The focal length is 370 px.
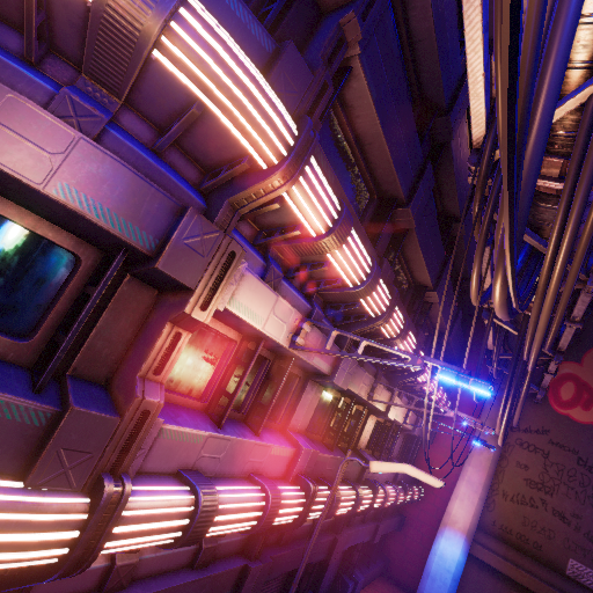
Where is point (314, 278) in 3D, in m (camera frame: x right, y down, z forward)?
(0.36, -0.36, 7.24)

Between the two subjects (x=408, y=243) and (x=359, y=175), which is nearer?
(x=359, y=175)

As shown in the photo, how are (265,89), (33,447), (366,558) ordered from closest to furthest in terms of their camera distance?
(33,447) < (265,89) < (366,558)

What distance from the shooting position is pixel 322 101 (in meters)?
5.04

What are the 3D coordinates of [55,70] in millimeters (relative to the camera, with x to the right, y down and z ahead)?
(-2480, -2331, 3827)

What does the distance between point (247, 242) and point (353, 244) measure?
192cm

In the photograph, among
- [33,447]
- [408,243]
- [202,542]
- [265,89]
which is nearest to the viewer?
[33,447]

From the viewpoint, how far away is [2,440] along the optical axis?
10.7 feet

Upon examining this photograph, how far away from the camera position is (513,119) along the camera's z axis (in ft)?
4.29

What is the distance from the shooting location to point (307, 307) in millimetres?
7378

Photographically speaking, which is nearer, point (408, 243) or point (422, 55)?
point (422, 55)

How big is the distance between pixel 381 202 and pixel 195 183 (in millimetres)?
5749

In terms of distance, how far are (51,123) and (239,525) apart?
19.1 feet

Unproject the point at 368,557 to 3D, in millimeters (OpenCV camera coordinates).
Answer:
(3528, 12673, 18013)

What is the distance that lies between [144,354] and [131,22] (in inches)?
125

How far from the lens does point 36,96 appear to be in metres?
3.61

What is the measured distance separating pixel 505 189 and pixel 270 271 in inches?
179

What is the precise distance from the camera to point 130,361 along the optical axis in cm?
416

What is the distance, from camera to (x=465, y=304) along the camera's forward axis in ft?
67.7

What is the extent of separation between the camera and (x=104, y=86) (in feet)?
12.8

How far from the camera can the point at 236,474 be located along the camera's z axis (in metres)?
6.37

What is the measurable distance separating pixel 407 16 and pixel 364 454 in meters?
12.1

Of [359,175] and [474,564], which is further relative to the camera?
[474,564]
